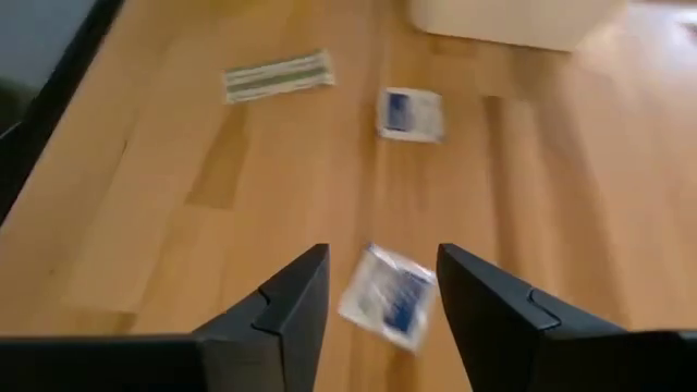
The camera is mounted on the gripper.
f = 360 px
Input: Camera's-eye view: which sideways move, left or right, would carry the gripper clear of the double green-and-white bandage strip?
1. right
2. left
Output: 1
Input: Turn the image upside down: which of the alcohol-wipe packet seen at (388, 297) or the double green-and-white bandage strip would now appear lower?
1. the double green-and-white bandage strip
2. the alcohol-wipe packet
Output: 1
